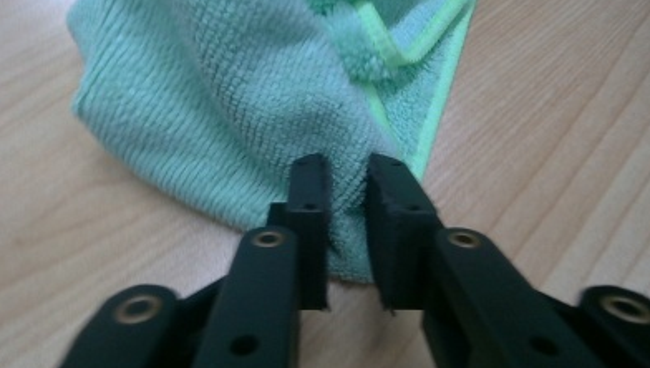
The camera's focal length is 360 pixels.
The distance of the green cloth at (246, 100) from the spot at pixel (133, 280) is about 62 mm.
From the camera's viewpoint, the farther of the spot at pixel (526, 161) and the green cloth at (246, 100) is the spot at pixel (526, 161).
Looking through the camera, the spot at pixel (481, 42) is about 151 mm away.
Measured point to point, the spot at pixel (526, 161) and the spot at pixel (481, 42) are 57 mm apart.
